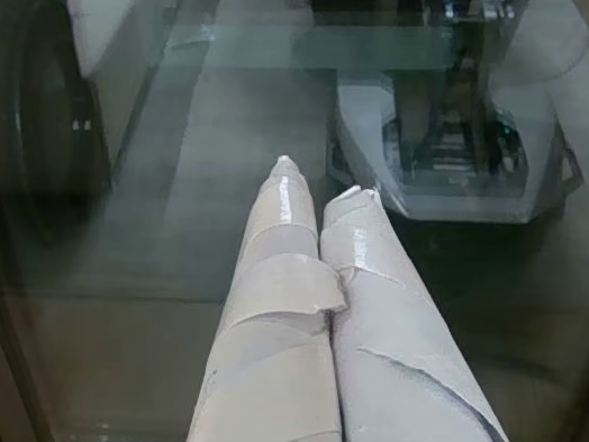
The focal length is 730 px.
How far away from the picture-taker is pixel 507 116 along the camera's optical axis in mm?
764

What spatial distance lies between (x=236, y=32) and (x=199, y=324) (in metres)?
0.426

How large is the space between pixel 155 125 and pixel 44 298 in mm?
330

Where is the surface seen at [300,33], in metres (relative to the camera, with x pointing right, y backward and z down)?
(0.004, -0.725, -0.181)

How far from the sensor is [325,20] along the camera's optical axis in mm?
714

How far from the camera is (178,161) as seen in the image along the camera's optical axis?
82.6 cm

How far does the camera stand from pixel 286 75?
754 millimetres

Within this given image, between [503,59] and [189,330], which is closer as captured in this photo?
[503,59]

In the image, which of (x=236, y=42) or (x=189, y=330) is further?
(x=189, y=330)

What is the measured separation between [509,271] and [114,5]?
1.813 ft

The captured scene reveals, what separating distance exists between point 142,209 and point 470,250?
0.398 m

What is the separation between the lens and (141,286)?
0.947 m

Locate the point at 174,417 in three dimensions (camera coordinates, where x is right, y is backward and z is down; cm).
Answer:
(-19.3, -113.1, 31.7)

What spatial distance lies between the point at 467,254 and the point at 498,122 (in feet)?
0.618

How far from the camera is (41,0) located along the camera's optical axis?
0.714m

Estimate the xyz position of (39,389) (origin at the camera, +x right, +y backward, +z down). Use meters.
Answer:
(-0.395, -1.085, 0.263)

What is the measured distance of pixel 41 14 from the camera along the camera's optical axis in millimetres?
722

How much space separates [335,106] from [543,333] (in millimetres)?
443

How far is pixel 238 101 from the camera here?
776 millimetres

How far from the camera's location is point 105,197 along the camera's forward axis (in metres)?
0.860
